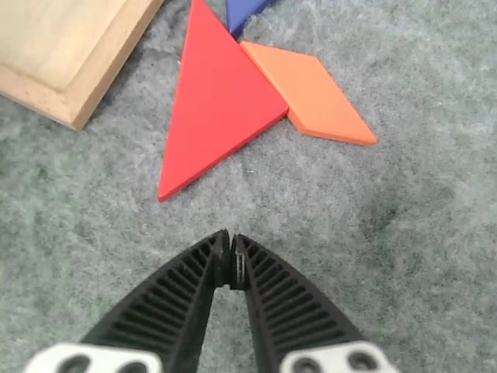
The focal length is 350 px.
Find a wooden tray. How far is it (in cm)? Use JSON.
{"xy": [64, 48], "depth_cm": 14.9}
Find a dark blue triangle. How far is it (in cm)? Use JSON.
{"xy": [237, 19], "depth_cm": 15.9}
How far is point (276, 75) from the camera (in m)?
0.156
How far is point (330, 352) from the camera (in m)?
0.074
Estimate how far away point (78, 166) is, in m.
0.144
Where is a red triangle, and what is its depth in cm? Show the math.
Pixel: (227, 102)
Edge pixels: (175, 99), (279, 118)
Span in pixels = sqrt((279 - 175)^2 + (118 - 99)^2) = 106 px
True span: about 4.5 cm
Depth = focal length * true span / span in pixels = 350 * 4.5 / 106 = 14.9 cm
